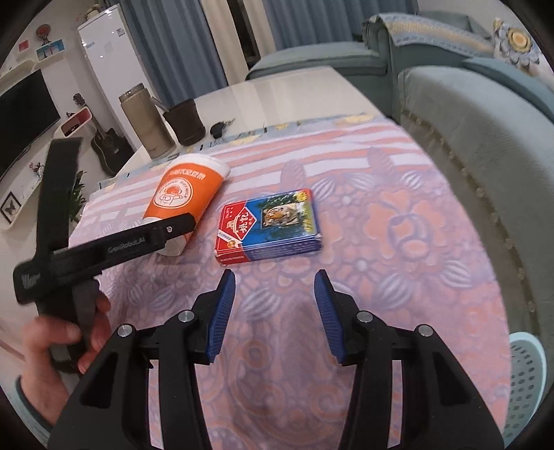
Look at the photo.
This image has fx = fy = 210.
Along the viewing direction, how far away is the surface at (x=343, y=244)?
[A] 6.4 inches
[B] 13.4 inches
[A] 6.4 inches
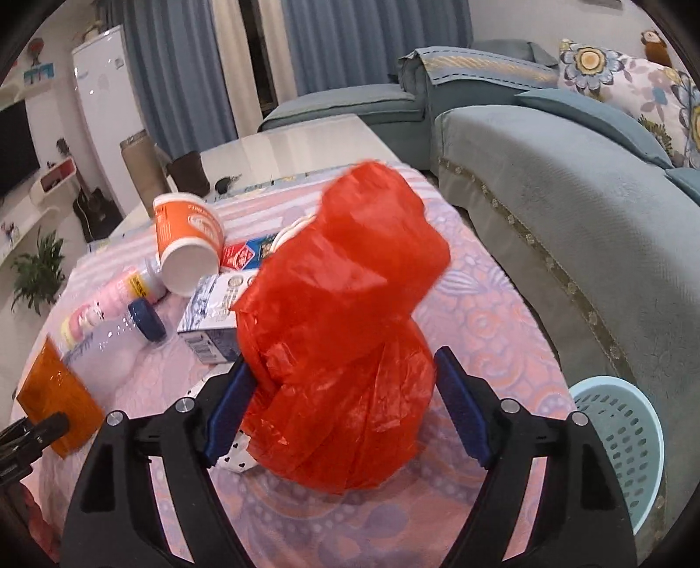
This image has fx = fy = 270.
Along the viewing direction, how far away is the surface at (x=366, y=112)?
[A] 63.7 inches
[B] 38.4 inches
[B] 38.4 inches
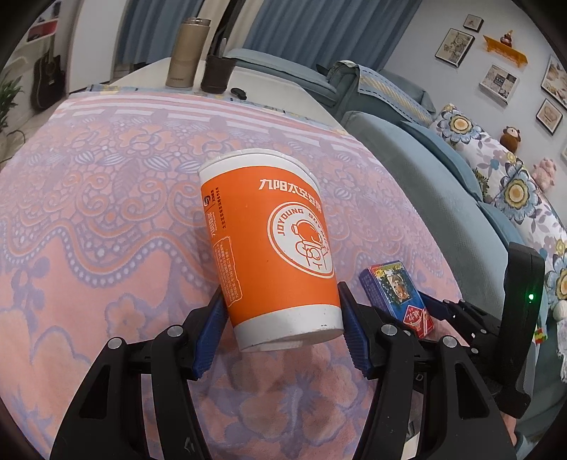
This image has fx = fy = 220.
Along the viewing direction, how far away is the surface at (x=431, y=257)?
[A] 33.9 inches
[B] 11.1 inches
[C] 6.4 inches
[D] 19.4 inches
[B] 11.1 inches
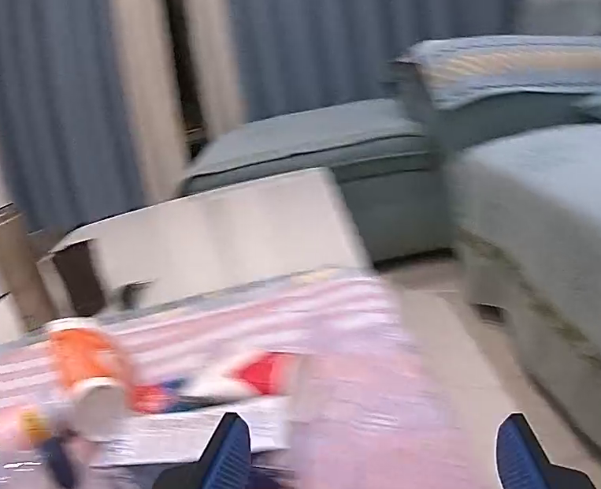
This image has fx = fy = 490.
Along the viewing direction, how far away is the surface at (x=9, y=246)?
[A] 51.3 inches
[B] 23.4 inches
[B] 23.4 inches
